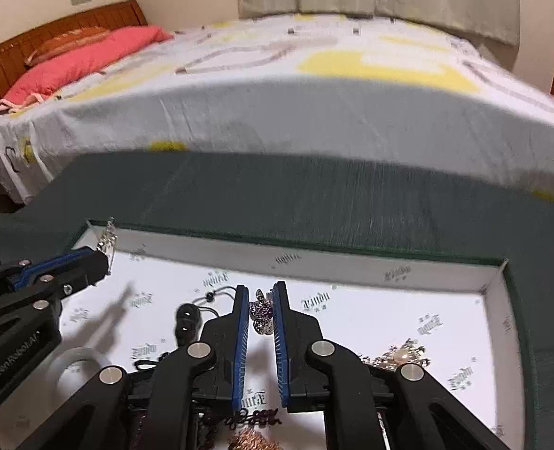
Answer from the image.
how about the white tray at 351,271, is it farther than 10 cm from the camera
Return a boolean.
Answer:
true
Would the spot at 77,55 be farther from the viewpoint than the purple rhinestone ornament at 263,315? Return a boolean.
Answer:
true
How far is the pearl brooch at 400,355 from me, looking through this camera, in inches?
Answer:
5.8 in
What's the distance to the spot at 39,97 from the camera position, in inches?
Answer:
26.9 in
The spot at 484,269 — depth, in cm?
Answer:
15.3 cm
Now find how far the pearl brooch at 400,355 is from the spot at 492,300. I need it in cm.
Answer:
7.8 cm
